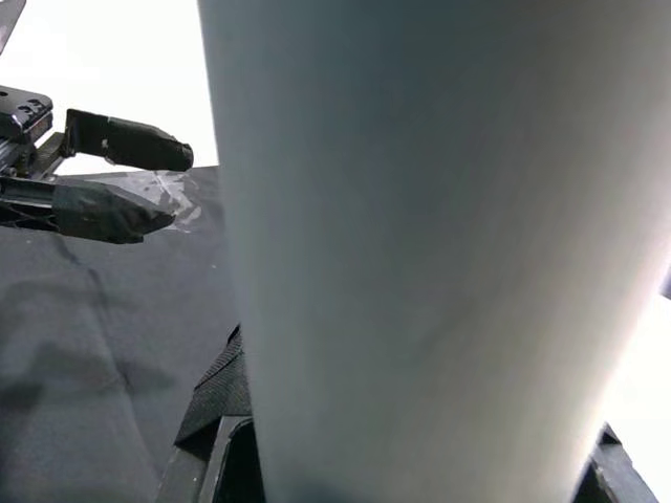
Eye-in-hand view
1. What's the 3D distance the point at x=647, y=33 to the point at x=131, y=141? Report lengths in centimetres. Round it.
26 centimetres.
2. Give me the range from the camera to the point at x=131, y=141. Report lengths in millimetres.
246 millimetres.
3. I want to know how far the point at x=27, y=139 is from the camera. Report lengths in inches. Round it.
9 inches.
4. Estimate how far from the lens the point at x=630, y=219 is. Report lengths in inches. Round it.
2 inches.
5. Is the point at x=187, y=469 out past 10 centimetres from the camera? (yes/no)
No.
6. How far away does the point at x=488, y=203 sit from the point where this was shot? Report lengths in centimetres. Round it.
4 centimetres.
